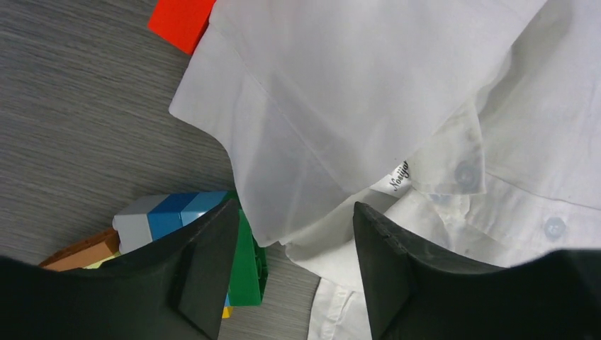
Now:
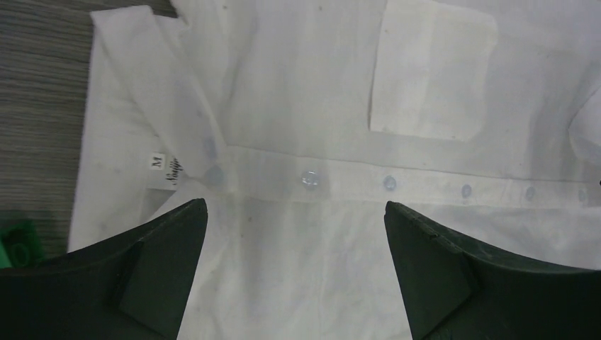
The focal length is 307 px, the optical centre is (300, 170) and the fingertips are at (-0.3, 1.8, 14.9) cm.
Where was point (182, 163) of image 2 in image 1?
[412, 172]
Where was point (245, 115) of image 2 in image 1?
[506, 141]
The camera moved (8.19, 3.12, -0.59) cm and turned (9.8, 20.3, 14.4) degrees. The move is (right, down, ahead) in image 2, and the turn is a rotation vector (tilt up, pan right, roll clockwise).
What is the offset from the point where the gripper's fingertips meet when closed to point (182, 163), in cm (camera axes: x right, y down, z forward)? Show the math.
In image 1: (412, 172)
Lens distortion: small
Corrected for the turn = (412, 172) rotated by (-9.8, -20.3, -14.4) degrees = (304, 210)
Shift in x = 304 - 182 = 122 px
Pixels from centre = 304 - 300 = 4 px
Depth = (focal length * move right - pixels from centre * move ahead) / shift = (307 * 8.19 - 4 * (-0.59)) / 122 = (2514.33 - (-2.36)) / 122 = 2516.69 / 122 = 20.6 cm
Right of the camera = (x - centre x) * depth / focal length = (182 - 300) * 20.6 / 307 = -7.9 cm
Down from the camera = (y - centre y) * depth / focal length = (163 - 170) * 20.6 / 307 = -0.5 cm
Offset = (right, down, depth) - fingertips = (-7.9, -0.5, 20.6) - (-0.3, 1.8, 14.9) = (-7.6, -2.3, 5.7) cm
Between the fingers? no
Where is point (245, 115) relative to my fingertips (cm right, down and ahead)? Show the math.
In image 1: (506, 141)
Lens distortion: small
Corrected for the turn = (506, 141) rotated by (-9.8, -20.3, -14.4) degrees = (368, 164)
Shift in x = 368 - 245 = 123 px
Pixels from centre = 368 - 300 = 68 px
Depth = (focal length * move right - pixels from centre * move ahead) / shift = (307 * 8.19 - 68 * (-0.59)) / 123 = (2514.33 - (-40.12)) / 123 = 2554.45 / 123 = 20.8 cm
Right of the camera = (x - centre x) * depth / focal length = (245 - 300) * 20.8 / 307 = -3.7 cm
Down from the camera = (y - centre y) * depth / focal length = (115 - 170) * 20.8 / 307 = -3.7 cm
Offset = (right, down, depth) - fingertips = (-3.7, -3.7, 20.8) - (-0.3, 1.8, 14.9) = (-3.4, -5.5, 5.9) cm
Between the fingers? no
